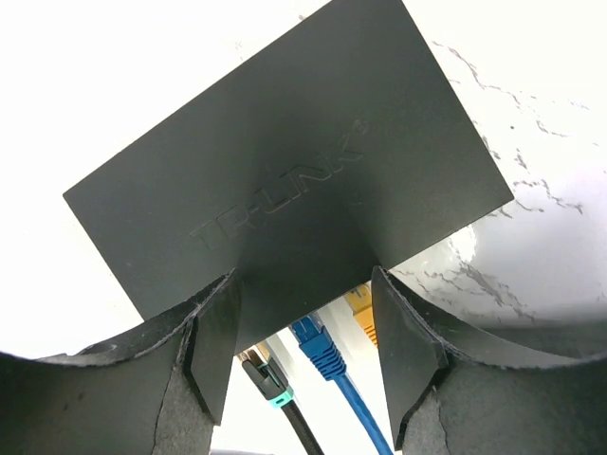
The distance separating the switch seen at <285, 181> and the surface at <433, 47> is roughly 0.087 meters.
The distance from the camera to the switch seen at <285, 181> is 0.148 meters.
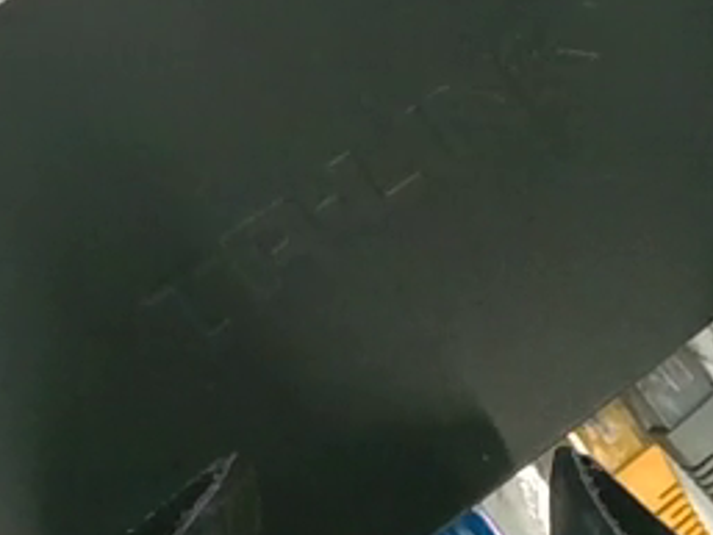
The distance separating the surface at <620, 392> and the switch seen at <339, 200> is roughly 0.053 meters.
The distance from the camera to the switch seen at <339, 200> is 0.162 meters.
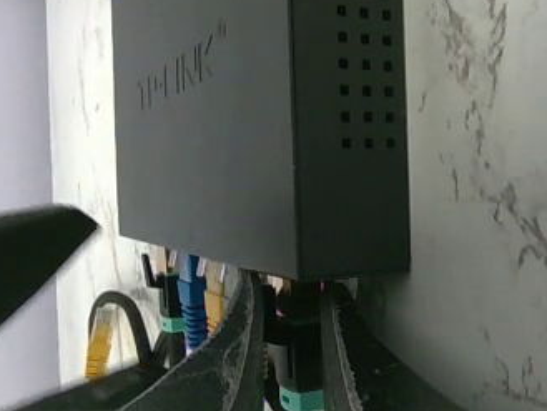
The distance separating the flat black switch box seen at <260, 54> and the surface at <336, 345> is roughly 0.059 meters.
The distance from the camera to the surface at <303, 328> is 0.135 meters.
